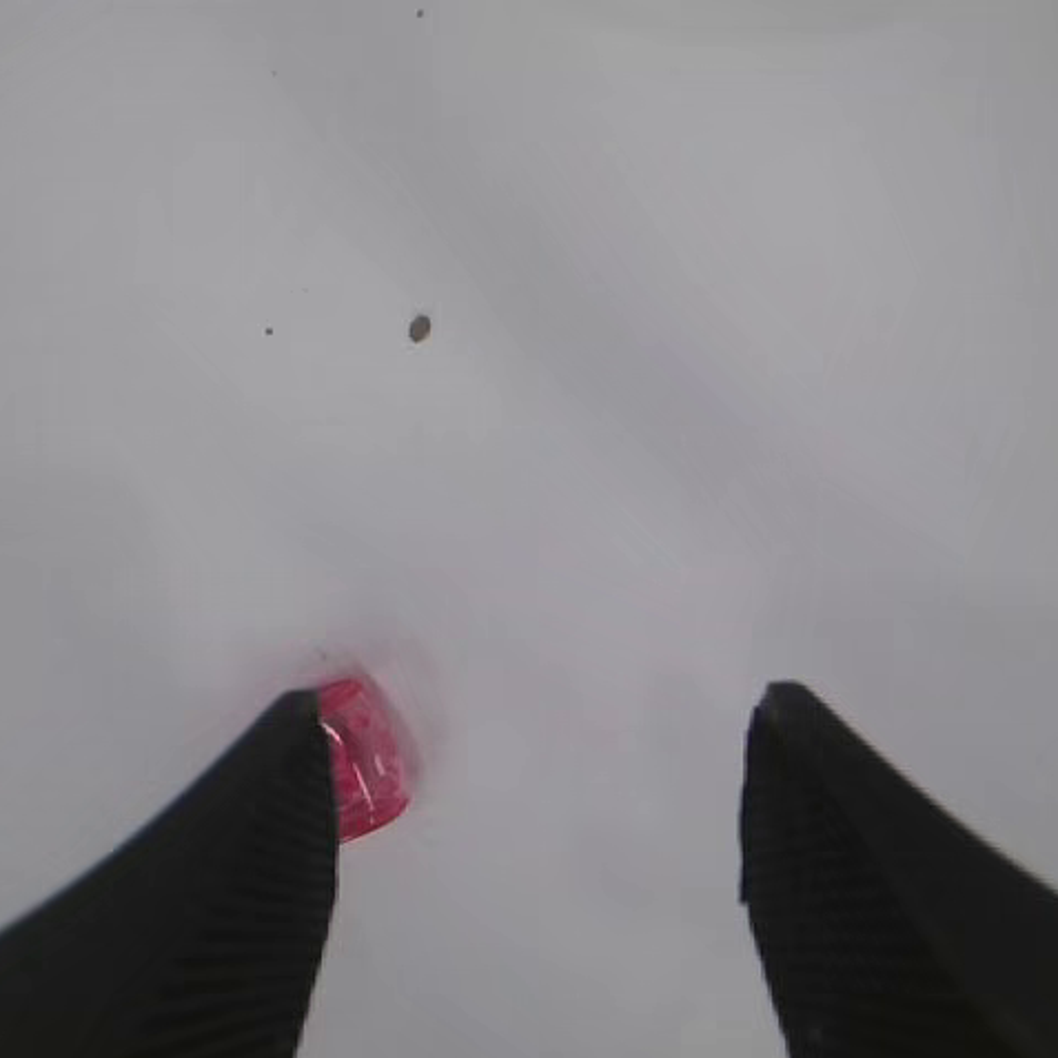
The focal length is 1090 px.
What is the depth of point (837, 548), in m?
0.283
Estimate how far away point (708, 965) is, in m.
0.297
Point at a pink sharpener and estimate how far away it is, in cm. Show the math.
Location: (364, 761)
Edge pixels: (358, 670), (382, 825)
Apparent size = √((382 - 358)² + (825 - 670)²) = 157 px
Real size ≈ 4.0 cm
Depth = focal length · real size / apparent size = 1090 · 4.0 / 157 = 27.8 cm
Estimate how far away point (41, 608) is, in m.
0.281
